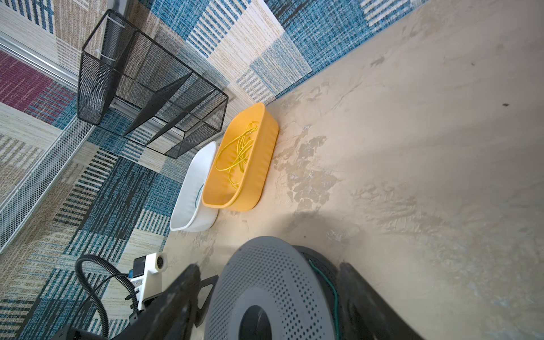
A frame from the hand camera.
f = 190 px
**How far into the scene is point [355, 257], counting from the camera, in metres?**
0.232 m

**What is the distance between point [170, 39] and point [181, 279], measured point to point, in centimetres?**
58.5 cm

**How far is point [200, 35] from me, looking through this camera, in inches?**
18.6 in

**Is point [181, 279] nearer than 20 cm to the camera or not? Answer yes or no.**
yes

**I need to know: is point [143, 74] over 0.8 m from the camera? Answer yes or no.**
no

